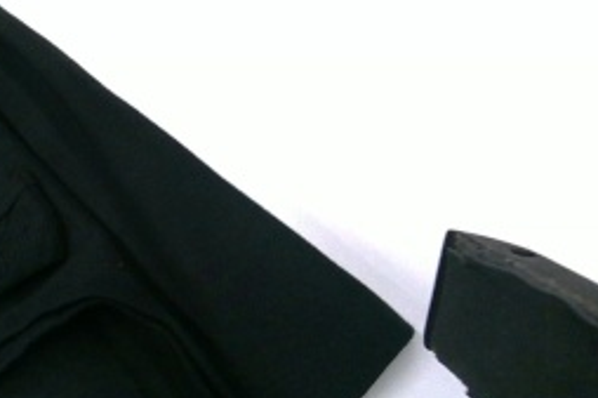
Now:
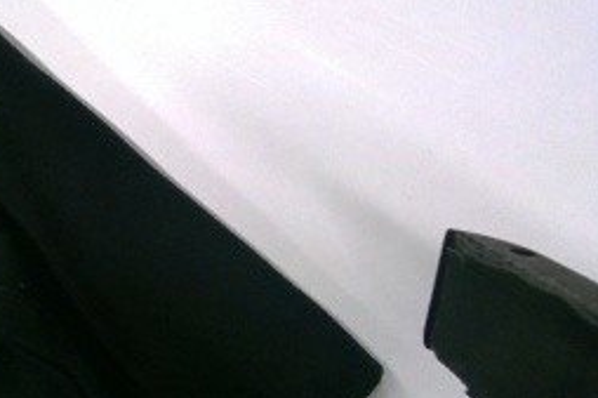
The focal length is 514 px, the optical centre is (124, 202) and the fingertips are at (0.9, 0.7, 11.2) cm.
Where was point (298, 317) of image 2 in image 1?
[342, 290]
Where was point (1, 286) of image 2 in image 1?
[105, 262]
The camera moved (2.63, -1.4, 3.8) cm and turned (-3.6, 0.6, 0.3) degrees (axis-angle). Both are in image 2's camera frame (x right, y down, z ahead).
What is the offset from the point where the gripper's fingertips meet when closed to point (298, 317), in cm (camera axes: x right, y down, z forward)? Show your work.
In image 1: (342, 290)
Lens distortion: small
Without the rotation = (342, 290) rotated by (3.6, -0.6, -0.3) degrees = (334, 256)
Parallax in y = 256 - 317 = -61 px
Pixels from centre = 256 - 202 = 54 px
Depth = (focal length * move down - pixels from centre * move ahead) / parallax = (514 * (-1.4) - 54 * 3.8) / (-61) = (-719.6 - 205.2) / (-61) = -924.8 / (-61) = 15.2 cm
Right of the camera = (x - centre x) * depth / focal length = (298 - 124) * 15.2 / 514 = 5.1 cm
Down from the camera = (y - centre y) * depth / focal length = (317 - 202) * 15.2 / 514 = 3.4 cm
Offset = (right, down, depth) - fingertips = (5.1, 3.4, 15.2) - (0.9, 0.7, 11.2) = (4.2, 2.7, 4.0) cm
Between the fingers? no
